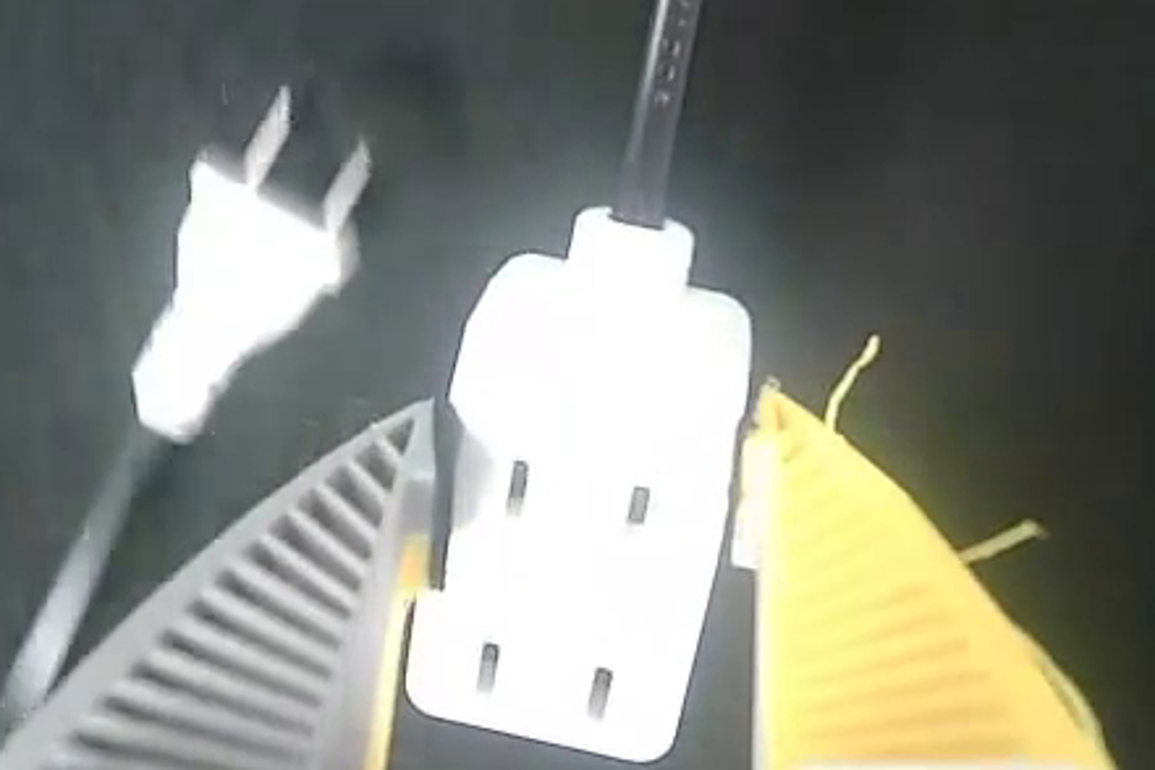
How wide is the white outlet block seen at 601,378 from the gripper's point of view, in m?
~0.030 m
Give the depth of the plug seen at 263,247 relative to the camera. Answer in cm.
~17.8 cm
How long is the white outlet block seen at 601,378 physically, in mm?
~60 mm
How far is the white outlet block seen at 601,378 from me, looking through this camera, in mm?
~128 mm
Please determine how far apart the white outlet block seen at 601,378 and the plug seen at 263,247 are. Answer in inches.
~2.9 in
